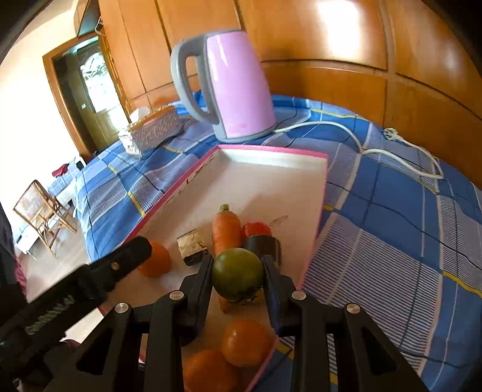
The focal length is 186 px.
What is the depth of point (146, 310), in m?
0.071
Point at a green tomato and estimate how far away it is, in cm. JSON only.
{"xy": [237, 273], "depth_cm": 9.9}
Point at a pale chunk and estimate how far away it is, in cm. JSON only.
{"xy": [193, 246], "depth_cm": 16.9}
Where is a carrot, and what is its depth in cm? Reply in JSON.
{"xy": [227, 230], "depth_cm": 17.3}
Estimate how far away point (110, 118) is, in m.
2.919
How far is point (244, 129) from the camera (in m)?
0.344
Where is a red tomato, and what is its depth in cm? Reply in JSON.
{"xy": [256, 229], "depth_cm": 17.3}
